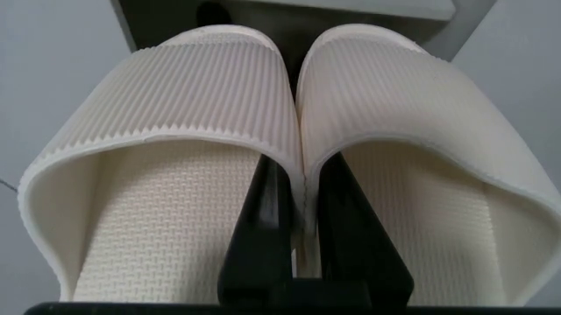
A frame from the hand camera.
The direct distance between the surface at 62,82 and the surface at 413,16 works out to 33.0 centimetres.
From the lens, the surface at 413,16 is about 27.2 centimetres away.
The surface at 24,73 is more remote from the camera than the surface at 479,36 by 4.3 centimetres.
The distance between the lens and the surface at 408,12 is 27.1 centimetres.
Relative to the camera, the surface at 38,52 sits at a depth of 22.8 centimetres.
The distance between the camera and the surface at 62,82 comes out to 25.5 centimetres.
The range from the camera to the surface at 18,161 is 37.1 centimetres.
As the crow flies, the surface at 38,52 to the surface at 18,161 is 22.3 centimetres.
